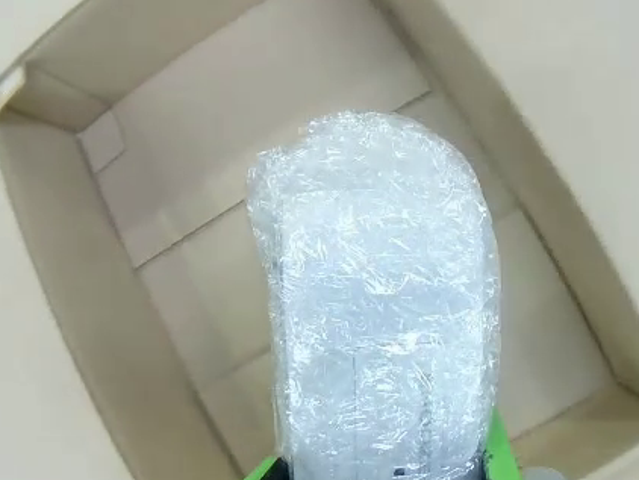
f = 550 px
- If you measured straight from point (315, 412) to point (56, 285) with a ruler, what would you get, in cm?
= 22.6
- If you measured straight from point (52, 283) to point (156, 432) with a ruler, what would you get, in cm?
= 10.4
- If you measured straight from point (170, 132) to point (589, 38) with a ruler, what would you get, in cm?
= 27.9
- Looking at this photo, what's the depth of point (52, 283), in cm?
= 28.5
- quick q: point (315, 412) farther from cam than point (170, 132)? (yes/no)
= no
